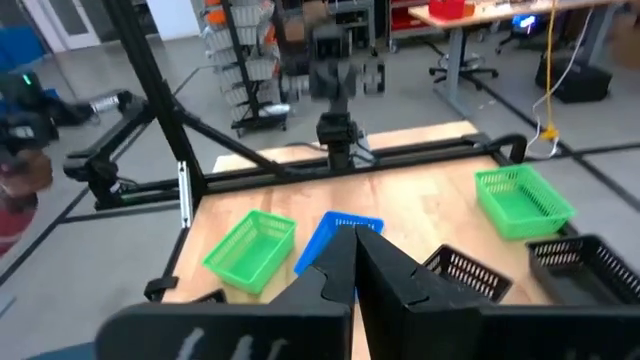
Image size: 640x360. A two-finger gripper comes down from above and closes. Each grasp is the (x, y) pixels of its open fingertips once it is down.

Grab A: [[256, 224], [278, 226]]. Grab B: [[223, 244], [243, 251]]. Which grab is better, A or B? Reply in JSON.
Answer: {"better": "B", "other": "too_narrow"}

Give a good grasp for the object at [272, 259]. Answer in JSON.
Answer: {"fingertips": [[211, 291], [240, 272]]}

